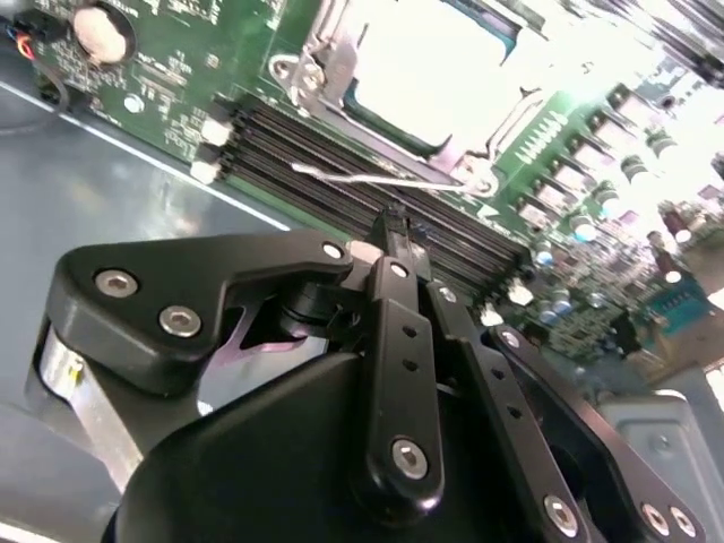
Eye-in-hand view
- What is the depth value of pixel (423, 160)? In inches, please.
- Depth: 7.1 in.
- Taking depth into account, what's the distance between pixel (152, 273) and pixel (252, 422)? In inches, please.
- approx 1.3 in
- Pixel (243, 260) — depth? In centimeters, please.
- That's 9.2 cm.
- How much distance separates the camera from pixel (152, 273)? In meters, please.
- 0.077 m, roughly.
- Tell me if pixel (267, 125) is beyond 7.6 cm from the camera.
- yes
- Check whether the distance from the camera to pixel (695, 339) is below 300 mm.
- yes
